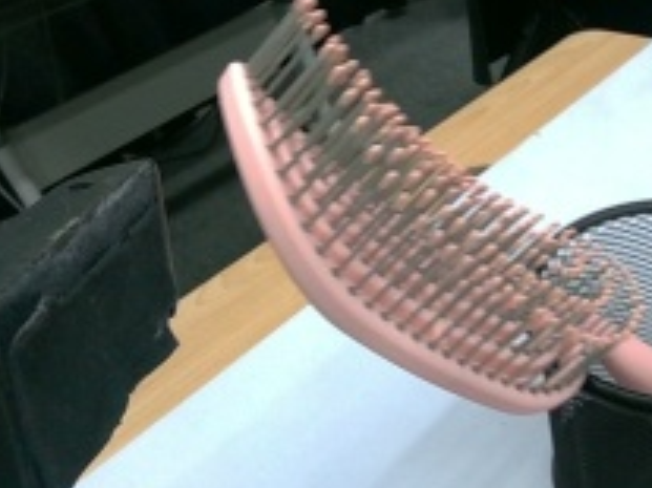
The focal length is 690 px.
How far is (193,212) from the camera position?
1814 millimetres

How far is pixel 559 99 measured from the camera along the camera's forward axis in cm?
52.2

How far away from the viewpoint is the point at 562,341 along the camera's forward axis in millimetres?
159

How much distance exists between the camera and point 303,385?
0.342 meters

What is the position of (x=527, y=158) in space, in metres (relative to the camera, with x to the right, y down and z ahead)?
(0.134, -0.056, 0.440)

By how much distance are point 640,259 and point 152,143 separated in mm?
2020

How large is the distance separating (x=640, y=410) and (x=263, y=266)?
315mm

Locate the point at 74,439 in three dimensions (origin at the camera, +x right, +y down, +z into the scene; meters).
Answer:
(-0.027, 0.021, 0.080)

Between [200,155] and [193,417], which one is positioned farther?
[200,155]

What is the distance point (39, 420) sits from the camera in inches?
2.90

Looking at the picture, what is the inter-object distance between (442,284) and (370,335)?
0.073 ft

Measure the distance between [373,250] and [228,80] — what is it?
0.043 meters

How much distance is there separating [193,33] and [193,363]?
1787mm

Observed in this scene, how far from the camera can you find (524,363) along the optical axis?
0.511ft

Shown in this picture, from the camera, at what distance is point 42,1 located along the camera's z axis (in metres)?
0.935

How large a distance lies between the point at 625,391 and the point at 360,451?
0.152m

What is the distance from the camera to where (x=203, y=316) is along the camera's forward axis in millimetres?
435

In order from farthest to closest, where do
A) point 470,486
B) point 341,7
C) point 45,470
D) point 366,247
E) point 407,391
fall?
point 341,7, point 407,391, point 470,486, point 366,247, point 45,470

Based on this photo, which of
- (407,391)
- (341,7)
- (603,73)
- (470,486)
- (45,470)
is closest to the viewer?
(45,470)

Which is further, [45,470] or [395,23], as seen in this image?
[395,23]

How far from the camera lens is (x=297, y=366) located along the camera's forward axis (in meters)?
0.353

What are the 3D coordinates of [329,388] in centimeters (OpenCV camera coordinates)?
(0.3, 7.0, 33.6)

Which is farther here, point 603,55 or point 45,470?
point 603,55
